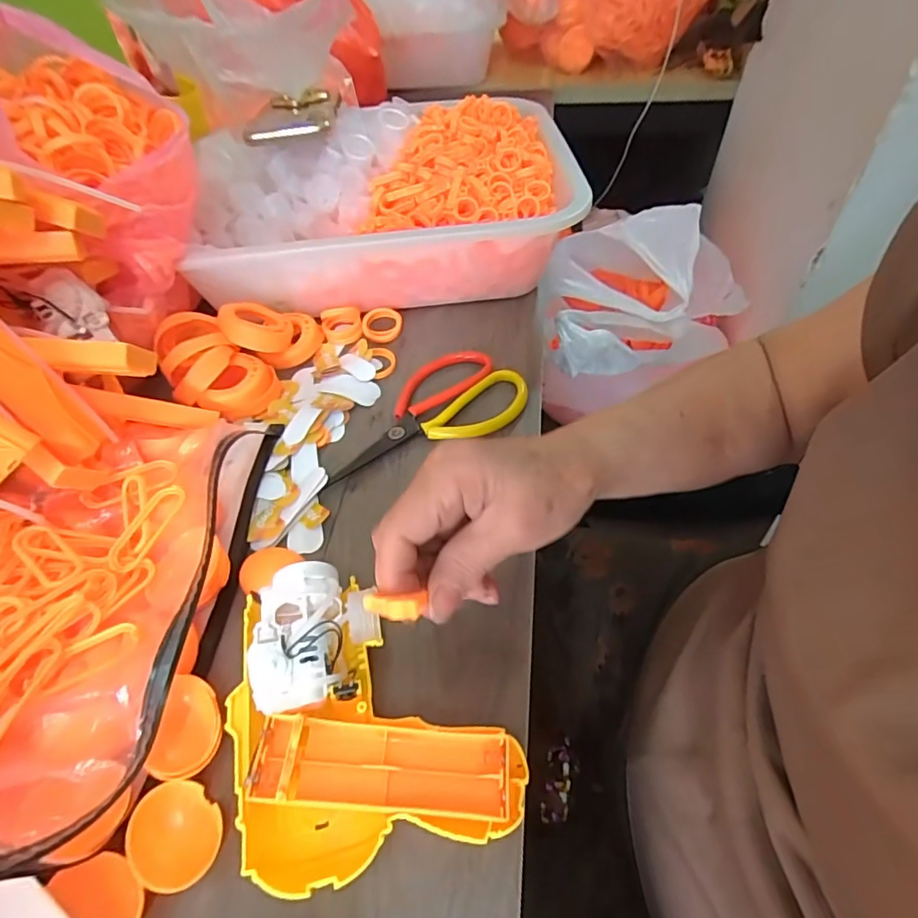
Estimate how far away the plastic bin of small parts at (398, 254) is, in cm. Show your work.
Edge pixels: (206, 301), (581, 167)
True size ≈ 38.2 cm
Size in pixels = √((581 − 206)² + (301 − 167)²) = 398 px
Focal length ≈ 520 px
Depth = focal length × true size ÷ size in pixels = 520 × 38.2 ÷ 398 = 49.9 cm
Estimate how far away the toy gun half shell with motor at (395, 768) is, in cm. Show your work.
Edge pixels: (253, 591), (255, 885)
True size ≈ 14.3 cm
Size in pixels = √((255 − 253)² + (885 − 591)²) = 294 px
Depth = focal length × true size ÷ size in pixels = 520 × 14.3 ÷ 294 = 25.3 cm
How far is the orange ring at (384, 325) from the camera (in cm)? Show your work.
Edge pixels: (361, 324), (403, 324)
True size ≈ 3.8 cm
Size in pixels = 403 − 361 = 42 px
Depth = focal length × true size ÷ size in pixels = 520 × 3.8 ÷ 42 = 47.0 cm
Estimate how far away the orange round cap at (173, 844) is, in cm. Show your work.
Edge pixels: (173, 780), (173, 894)
True size ≈ 5.1 cm
Size in pixels = 894 − 780 = 114 px
Depth = focal length × true size ÷ size in pixels = 520 × 5.1 ÷ 114 = 23.3 cm
